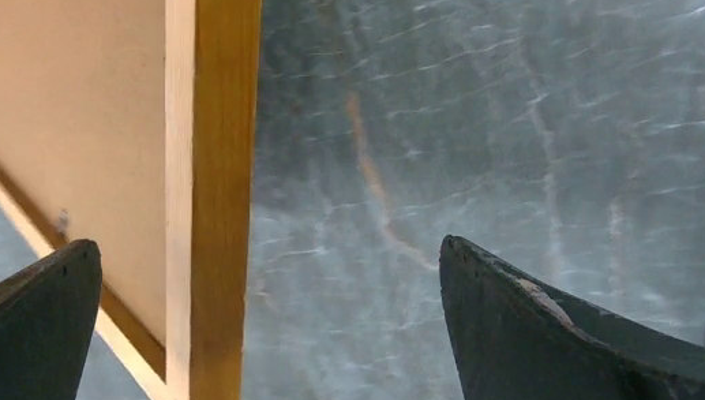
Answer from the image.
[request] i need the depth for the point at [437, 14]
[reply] About 10.4 in
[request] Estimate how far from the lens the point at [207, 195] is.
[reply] About 6.3 in
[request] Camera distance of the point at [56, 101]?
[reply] About 9.9 in
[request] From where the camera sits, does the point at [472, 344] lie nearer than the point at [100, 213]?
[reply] Yes
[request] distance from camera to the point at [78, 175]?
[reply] About 9.8 in
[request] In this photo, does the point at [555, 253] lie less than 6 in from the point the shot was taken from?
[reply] No
